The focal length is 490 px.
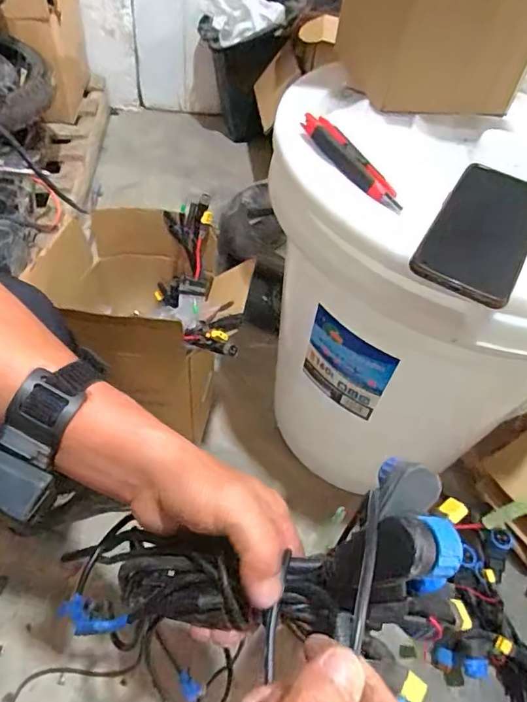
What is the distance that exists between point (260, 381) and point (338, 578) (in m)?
0.68

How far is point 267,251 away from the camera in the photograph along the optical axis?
3.635ft

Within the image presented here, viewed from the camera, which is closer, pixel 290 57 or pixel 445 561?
pixel 445 561

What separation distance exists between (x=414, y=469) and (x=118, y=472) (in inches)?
7.44

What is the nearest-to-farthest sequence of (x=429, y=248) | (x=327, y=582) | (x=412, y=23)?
(x=327, y=582) → (x=429, y=248) → (x=412, y=23)

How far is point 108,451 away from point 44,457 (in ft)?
0.13

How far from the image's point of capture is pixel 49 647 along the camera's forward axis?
0.65m

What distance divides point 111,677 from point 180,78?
1.53 m

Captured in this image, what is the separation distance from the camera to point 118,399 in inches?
12.51

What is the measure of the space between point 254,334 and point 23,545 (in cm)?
54.9

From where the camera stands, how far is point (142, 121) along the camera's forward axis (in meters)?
1.53

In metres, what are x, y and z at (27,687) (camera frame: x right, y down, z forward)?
(-0.300, 0.426, 0.619)

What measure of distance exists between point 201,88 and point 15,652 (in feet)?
4.90

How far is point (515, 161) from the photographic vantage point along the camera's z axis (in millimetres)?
550

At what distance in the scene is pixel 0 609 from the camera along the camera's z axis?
2.198 ft

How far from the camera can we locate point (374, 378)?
22.10 inches

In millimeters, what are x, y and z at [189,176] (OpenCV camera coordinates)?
(-221, -520, 1453)

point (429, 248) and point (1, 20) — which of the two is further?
point (1, 20)

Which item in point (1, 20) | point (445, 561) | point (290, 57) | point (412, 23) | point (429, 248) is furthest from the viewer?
point (290, 57)

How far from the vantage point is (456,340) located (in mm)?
429

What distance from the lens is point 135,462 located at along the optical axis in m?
0.30

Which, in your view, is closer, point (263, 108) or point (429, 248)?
point (429, 248)

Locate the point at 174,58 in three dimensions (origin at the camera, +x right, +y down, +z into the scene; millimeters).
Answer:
(-264, -867, 1447)
